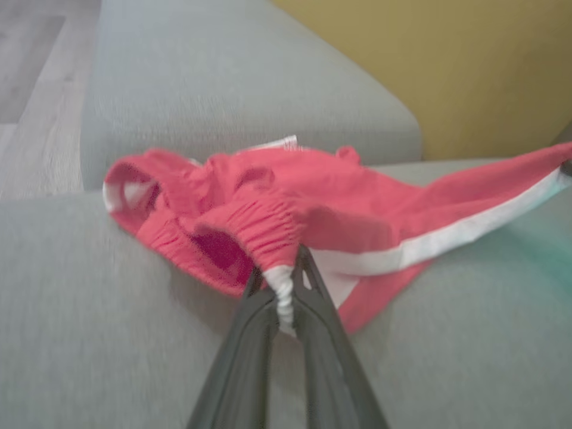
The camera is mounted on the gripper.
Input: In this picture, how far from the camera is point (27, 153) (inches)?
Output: approximately 30.1 in
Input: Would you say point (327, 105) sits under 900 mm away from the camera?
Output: yep
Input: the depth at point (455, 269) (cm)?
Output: approximately 20.7 cm
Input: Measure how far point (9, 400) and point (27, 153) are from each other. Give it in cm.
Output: approximately 91.2 cm
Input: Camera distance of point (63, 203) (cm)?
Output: approximately 19.8 cm
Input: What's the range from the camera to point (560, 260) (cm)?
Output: approximately 23.6 cm
